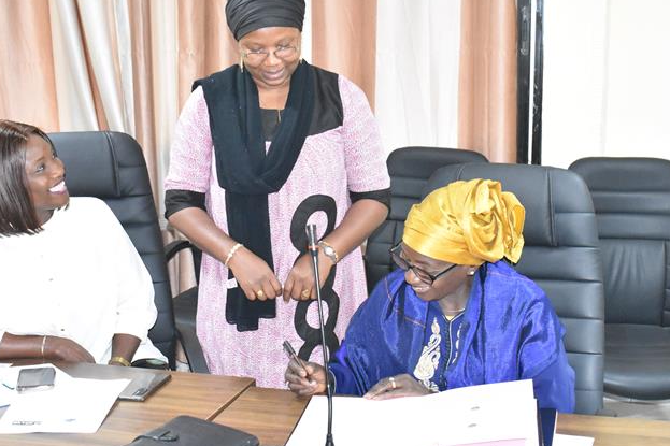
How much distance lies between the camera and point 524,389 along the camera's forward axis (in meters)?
1.48

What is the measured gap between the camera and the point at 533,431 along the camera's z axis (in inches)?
53.8

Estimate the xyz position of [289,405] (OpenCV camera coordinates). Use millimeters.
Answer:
(-90, 365, 1629)

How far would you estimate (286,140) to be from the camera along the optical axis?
78.8 inches

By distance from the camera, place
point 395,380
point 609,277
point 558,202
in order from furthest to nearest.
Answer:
point 609,277 > point 558,202 > point 395,380

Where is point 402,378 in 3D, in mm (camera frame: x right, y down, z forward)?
(133, 306, 1605)

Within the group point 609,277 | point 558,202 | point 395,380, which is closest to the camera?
point 395,380

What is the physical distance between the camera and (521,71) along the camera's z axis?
3.10 metres

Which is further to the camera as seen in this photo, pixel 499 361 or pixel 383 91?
pixel 383 91

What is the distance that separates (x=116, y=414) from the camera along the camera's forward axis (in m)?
1.59

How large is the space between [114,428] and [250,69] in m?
0.91

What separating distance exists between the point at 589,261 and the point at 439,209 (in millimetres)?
583

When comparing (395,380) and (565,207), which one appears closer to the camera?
(395,380)

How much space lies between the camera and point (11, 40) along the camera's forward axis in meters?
3.49

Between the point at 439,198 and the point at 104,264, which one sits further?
the point at 104,264

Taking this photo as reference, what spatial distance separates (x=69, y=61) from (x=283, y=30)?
1919 millimetres

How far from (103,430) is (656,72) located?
91.3 inches

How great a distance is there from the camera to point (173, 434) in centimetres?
144

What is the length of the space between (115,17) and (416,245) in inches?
89.1

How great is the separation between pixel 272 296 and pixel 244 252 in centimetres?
13

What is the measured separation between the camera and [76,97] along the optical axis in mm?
3531

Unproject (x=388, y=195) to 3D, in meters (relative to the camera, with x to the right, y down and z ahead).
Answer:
(0.14, -0.07, 2.14)

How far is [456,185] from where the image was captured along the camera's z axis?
1.65 m
